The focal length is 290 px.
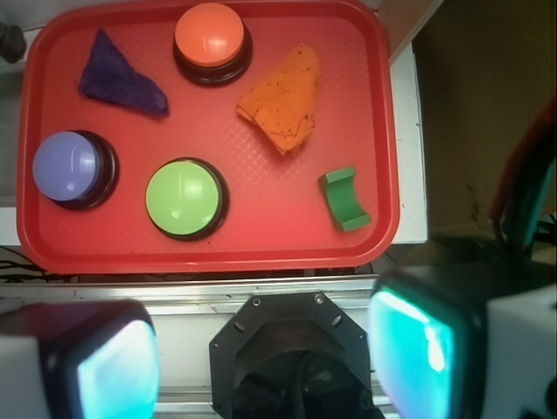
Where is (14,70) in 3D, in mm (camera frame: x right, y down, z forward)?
(-296, -169, 304)

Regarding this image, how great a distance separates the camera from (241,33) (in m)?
0.284

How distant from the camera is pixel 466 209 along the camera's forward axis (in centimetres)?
31.3

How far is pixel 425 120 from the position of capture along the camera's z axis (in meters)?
0.321

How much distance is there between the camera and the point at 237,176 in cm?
30.5

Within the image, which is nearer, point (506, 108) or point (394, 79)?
point (506, 108)

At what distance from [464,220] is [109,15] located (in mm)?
467

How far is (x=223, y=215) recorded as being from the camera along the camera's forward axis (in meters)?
0.292

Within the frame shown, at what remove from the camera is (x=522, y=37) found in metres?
0.213

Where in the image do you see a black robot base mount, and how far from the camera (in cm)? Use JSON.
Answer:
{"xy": [292, 348], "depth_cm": 20.5}

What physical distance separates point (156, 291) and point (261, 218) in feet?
0.427

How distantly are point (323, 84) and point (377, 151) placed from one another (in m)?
0.095

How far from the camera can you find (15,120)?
300mm

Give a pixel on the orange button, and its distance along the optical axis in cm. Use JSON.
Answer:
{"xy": [211, 42], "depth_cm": 27.9}

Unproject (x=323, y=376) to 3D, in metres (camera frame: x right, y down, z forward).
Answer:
(0.043, 0.120, 0.207)

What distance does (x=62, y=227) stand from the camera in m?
0.298

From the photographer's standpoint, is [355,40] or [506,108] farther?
[355,40]

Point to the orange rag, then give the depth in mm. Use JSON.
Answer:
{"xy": [285, 110], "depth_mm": 270}

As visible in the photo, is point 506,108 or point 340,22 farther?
point 340,22

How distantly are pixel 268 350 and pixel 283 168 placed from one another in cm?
17.9
